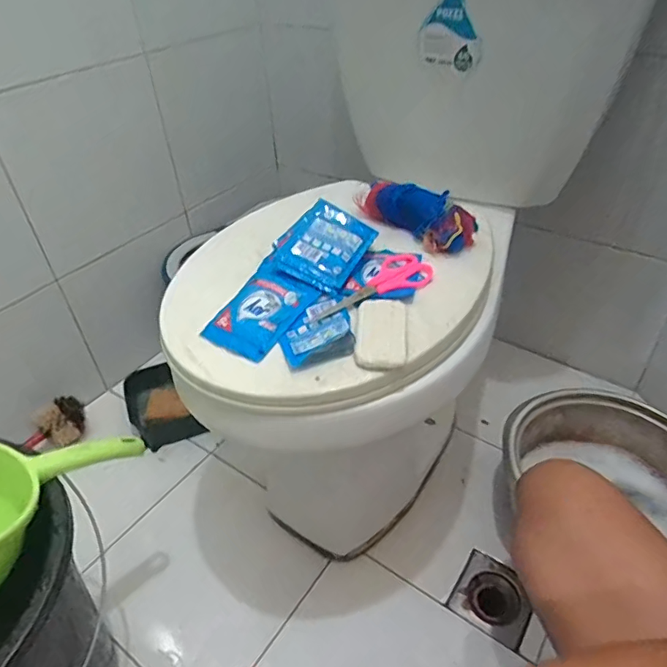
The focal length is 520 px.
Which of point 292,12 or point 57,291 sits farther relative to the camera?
point 292,12

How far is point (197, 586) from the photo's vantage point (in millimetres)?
786

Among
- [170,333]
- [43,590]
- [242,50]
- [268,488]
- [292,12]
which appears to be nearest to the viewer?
[43,590]

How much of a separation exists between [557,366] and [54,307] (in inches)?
40.61

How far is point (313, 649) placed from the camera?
0.724m

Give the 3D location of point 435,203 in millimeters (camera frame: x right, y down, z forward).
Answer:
(120, -153, 608)

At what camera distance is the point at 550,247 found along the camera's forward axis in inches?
41.20

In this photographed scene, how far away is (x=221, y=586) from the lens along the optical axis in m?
0.789

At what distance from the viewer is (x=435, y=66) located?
2.248 ft

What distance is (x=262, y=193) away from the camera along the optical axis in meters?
1.419

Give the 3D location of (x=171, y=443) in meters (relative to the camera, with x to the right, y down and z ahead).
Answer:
(-0.308, 0.209, 0.979)

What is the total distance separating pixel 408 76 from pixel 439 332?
0.419m

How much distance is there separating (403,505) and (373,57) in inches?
28.00

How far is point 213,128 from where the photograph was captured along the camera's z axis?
4.494 ft

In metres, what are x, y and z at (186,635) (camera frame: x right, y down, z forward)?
(-0.212, 0.437, 0.744)

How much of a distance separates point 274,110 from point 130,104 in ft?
1.163

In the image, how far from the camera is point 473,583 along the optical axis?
0.784m

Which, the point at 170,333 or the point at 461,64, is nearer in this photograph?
the point at 170,333

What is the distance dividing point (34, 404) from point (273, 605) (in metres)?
0.564

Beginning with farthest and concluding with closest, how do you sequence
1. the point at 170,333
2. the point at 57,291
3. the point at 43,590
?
the point at 57,291 → the point at 170,333 → the point at 43,590

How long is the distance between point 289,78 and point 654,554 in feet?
3.630

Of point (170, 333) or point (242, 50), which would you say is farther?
point (242, 50)

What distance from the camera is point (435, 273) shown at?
0.569 m
